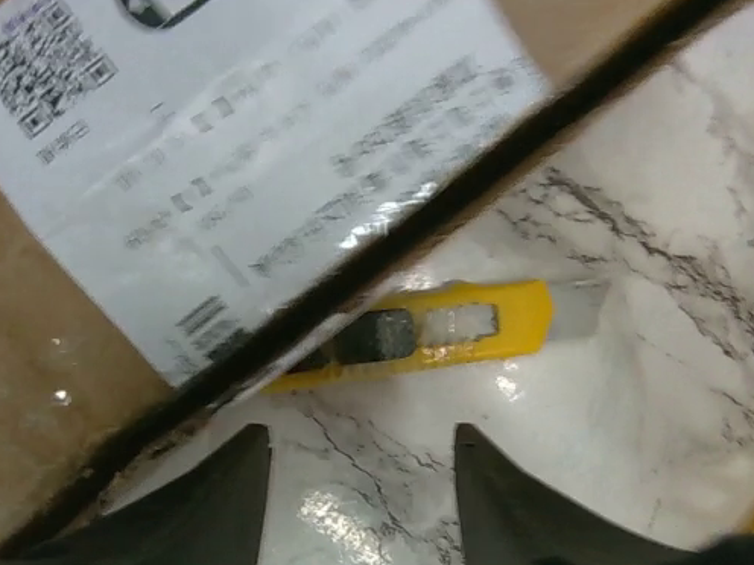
Is the box at (72, 330)'s pixel x-coordinate greater than half the image width?
no

A card covers exactly one half of the image, left or right. Which half must it be if the part of the box at (72, 330) is hidden?
left

